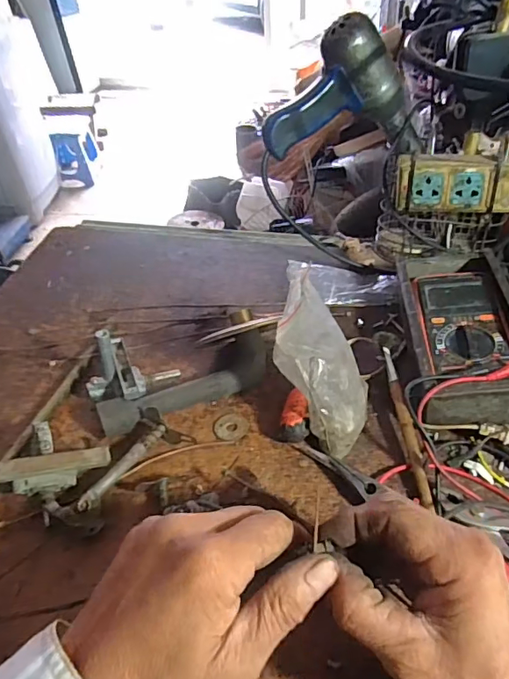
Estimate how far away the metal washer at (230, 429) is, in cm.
43.0
